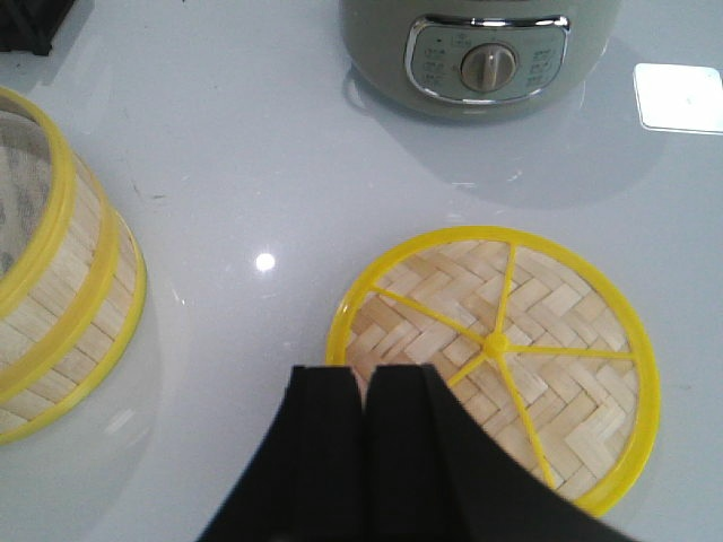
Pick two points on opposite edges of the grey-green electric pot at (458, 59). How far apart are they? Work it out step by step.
True size: about 20.6 cm
Edge pixels: (353, 59), (598, 59)
Size in the image = 598 - 353 = 245 px
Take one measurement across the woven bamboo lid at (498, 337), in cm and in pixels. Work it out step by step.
True size: about 21.5 cm
Edge pixels: (368, 267), (656, 423)
Size in the image = sqrt((656 - 368)^2 + (423 - 267)^2) = 328 px
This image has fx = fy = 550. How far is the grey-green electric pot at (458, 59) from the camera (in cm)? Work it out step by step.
Depth = focal length * true size / size in the image = 550 * 20.6 / 245 = 46.2 cm
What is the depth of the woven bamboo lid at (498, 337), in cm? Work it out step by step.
Depth = focal length * true size / size in the image = 550 * 21.5 / 328 = 36.1 cm
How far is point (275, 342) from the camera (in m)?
0.410
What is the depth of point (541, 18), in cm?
40.0
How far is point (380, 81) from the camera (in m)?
0.487
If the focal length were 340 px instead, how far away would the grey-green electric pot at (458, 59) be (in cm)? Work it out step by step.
Depth = focal length * true size / size in the image = 340 * 20.6 / 245 = 28.6 cm
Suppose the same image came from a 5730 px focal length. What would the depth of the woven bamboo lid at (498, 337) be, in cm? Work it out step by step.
Depth = focal length * true size / size in the image = 5730 * 21.5 / 328 = 375.6 cm
